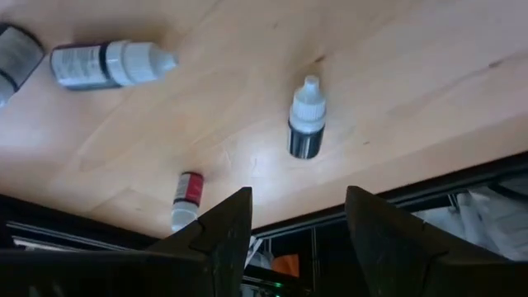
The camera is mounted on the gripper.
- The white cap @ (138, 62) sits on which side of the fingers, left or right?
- Compared with the jaws, the white cap @ (138, 62) is off to the left.
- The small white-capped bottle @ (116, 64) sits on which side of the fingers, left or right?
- Compared with the jaws, the small white-capped bottle @ (116, 64) is off to the left.
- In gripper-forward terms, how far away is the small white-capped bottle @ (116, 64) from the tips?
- Along the gripper's pointing direction, the small white-capped bottle @ (116, 64) lies ahead of the fingertips by 0.7 cm.
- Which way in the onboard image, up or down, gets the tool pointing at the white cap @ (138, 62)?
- Aiming the end effector at the white cap @ (138, 62) requires, in the camera image, a move up.
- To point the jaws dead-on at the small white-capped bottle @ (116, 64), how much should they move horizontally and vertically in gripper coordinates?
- The in-plane displacement from the gripper axis to the small white-capped bottle @ (116, 64) amounts to 6.6 cm left and 5.2 cm up.
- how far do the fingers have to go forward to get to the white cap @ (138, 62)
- Moving straight along its axis, the tool tip reaches the level of the white cap @ (138, 62) after 0.7 cm.
